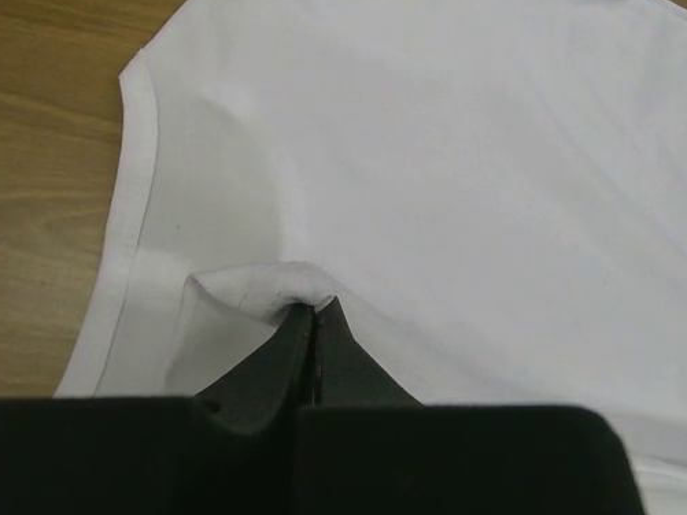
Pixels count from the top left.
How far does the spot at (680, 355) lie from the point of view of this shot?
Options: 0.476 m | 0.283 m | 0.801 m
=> 0.283 m
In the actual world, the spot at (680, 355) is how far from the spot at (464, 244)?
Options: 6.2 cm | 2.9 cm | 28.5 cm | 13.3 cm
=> 13.3 cm
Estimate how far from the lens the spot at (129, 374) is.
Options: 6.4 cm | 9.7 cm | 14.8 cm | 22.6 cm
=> 22.6 cm
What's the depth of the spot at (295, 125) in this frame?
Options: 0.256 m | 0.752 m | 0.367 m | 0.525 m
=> 0.256 m
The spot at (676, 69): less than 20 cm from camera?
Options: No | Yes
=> No
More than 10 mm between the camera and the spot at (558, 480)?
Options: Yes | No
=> Yes
